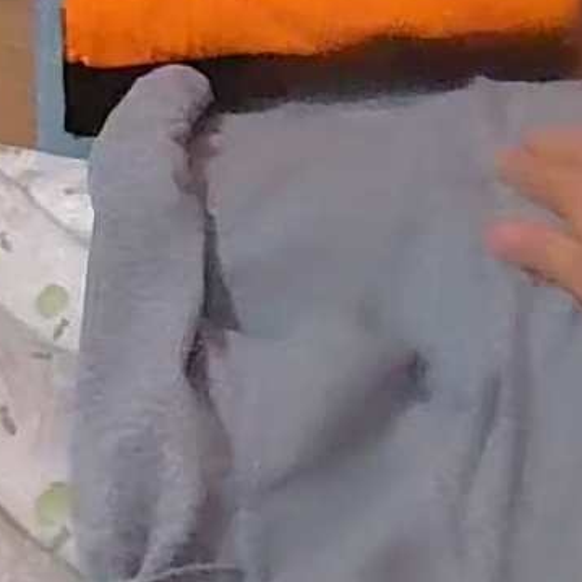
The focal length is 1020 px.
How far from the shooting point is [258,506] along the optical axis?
1.300ft

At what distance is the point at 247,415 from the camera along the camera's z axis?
0.418 metres

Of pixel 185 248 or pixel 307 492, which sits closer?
pixel 307 492

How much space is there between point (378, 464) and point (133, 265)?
0.428 ft

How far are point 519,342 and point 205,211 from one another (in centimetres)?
15.9

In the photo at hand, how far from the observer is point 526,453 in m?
0.384

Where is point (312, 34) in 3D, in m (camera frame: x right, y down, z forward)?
(0.012, -0.144, 0.570)

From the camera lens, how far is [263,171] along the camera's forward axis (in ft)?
1.662

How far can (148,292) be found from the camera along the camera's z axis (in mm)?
423

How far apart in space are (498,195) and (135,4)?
23.8 centimetres

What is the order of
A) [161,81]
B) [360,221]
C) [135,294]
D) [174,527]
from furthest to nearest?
[161,81], [360,221], [135,294], [174,527]

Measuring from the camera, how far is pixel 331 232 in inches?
18.52

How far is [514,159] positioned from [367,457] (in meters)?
0.161

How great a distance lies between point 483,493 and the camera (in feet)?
1.232

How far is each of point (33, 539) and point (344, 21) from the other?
33.1 centimetres

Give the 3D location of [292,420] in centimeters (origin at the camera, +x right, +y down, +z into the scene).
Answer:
(0.1, 5.2, 42.0)

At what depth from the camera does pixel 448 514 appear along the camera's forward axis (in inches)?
14.57

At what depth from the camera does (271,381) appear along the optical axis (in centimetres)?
43.1

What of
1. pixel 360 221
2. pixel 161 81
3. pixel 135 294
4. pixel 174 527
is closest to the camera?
pixel 174 527

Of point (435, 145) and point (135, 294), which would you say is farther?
point (435, 145)

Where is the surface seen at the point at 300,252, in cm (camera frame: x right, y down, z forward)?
(0.5, -1.8, 46.8)

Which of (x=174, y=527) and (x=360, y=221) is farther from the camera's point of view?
(x=360, y=221)
